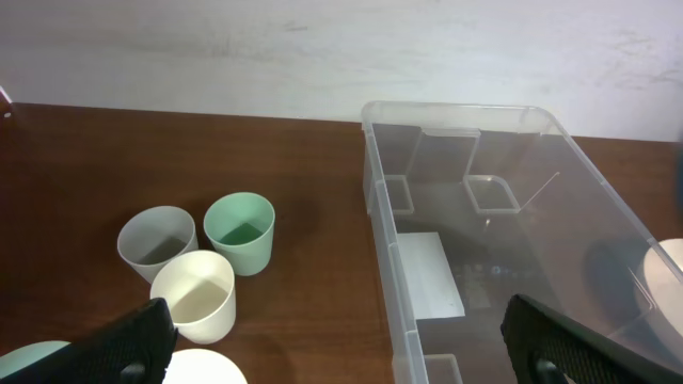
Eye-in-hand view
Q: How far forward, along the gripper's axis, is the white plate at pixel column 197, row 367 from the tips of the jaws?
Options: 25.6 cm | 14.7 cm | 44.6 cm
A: 14.7 cm
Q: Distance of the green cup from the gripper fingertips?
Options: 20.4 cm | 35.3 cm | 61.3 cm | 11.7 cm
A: 35.3 cm
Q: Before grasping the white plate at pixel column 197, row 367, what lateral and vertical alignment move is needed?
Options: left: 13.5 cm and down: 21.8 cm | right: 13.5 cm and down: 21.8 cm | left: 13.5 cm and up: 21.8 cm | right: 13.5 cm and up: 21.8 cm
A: left: 13.5 cm and down: 21.8 cm
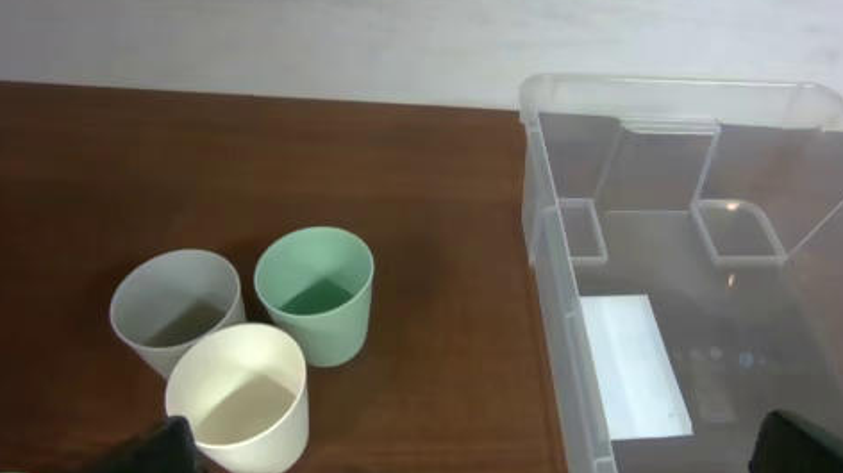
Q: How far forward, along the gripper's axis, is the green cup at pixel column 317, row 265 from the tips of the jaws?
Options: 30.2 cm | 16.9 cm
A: 30.2 cm
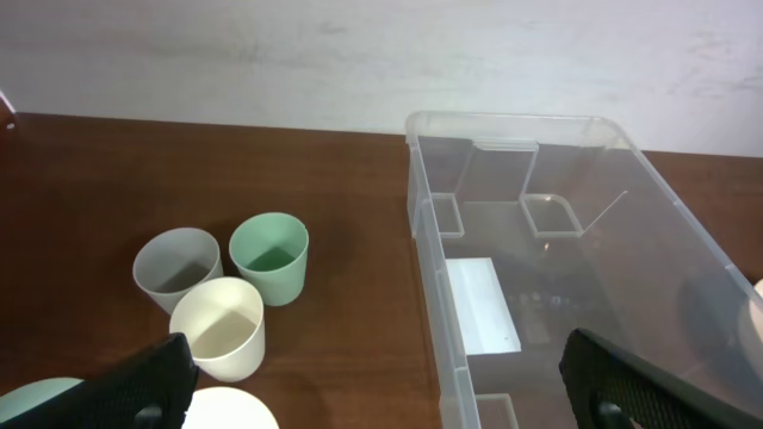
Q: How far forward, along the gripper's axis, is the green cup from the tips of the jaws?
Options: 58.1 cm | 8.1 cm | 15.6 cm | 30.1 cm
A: 30.1 cm
